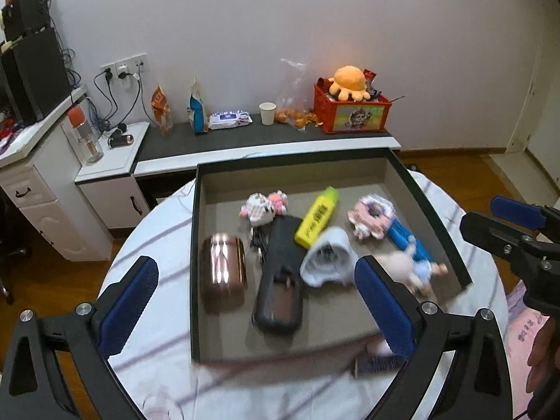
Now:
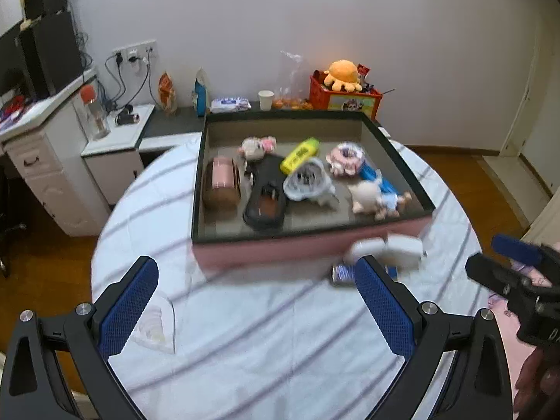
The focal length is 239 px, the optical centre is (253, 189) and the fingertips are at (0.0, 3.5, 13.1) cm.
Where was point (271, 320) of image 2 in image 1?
out of view
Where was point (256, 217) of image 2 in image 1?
[268, 323]
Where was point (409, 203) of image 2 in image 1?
[445, 277]
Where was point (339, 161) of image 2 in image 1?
[365, 222]
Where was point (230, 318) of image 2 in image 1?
out of view
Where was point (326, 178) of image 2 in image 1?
[352, 255]
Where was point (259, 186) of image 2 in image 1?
[271, 272]
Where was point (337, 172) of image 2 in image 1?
[362, 236]
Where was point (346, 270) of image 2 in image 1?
[370, 363]
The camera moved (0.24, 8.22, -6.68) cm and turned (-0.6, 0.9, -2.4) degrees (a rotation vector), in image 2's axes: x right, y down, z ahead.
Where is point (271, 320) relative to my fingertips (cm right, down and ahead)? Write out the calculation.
In image 1: out of view, so can't triangulate
Depth ≈ 20.6 cm
Right of the camera ≈ 1.7 cm
Down from the camera ≈ 12.7 cm
From the fingertips = (right, down, depth) − fingertips = (1.7, 12.7, 20.6) − (0.0, 3.5, 13.1) = (1.7, 9.2, 7.5) cm
If I closed now, would that point be between the fingertips? no
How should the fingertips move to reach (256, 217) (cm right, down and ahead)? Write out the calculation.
In image 1: (268, 323)
Lens distortion: too large to triangulate
Depth ≈ 24.6 cm
Right of the camera = (x − centre x) × depth / focal length = (256 − 253) × 24.6 / 239 = 0.3 cm
Down from the camera = (y − centre y) × depth / focal length = (217 − 189) × 24.6 / 239 = 2.9 cm
From the fingertips = (right, down, depth) − fingertips = (0.3, 2.9, 24.6) − (0.0, 3.5, 13.1) = (0.3, -0.6, 11.5) cm
If I closed now, would that point be between the fingertips? no
